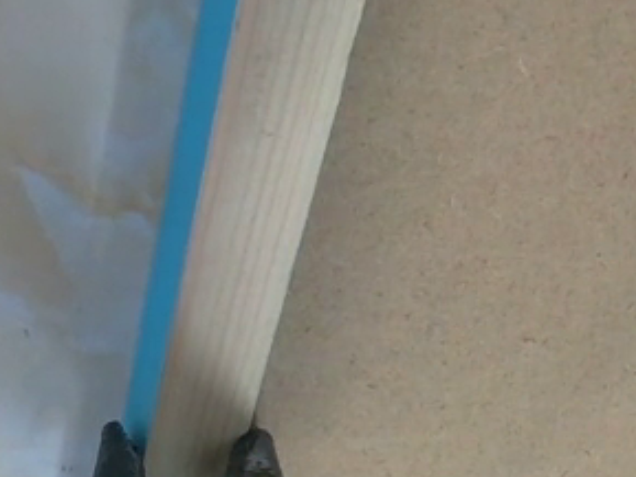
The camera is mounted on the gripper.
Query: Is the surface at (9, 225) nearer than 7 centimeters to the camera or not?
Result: No.
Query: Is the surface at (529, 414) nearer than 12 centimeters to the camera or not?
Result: No.
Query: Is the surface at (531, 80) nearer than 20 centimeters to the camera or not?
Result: Yes.
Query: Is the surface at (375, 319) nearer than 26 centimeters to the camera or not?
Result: Yes.
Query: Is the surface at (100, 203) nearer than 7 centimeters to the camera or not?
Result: No.
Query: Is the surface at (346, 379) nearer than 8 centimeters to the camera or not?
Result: No.
